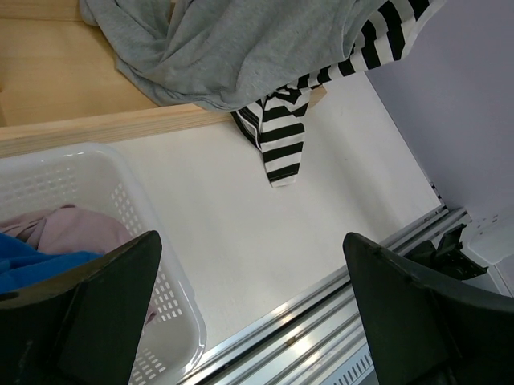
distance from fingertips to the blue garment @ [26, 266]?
20.0 centimeters

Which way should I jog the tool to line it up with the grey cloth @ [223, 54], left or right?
left

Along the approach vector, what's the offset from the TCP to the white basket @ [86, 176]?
16.6 centimeters

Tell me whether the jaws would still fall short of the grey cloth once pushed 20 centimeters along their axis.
yes

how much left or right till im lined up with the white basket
left by 19.8 centimeters

